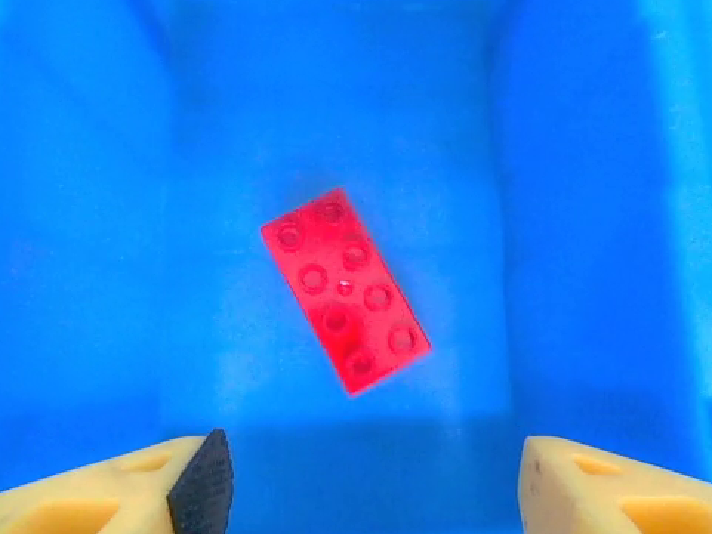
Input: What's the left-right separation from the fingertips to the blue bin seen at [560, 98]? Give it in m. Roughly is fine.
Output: 0.05 m right, more or less.
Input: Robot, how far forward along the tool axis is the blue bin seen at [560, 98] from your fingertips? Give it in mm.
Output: 96 mm or so.
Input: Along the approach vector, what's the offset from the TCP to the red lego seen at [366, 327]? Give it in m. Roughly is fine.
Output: 0.09 m.
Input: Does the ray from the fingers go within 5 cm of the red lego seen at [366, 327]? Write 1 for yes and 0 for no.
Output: 1
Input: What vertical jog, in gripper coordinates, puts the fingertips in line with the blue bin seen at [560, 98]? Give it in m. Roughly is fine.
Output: The gripper should go 0.04 m up.
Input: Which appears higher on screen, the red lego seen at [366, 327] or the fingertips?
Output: The red lego seen at [366, 327] is higher in the 2D image.
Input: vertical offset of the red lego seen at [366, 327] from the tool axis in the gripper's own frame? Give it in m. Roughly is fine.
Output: Move 0.03 m down.
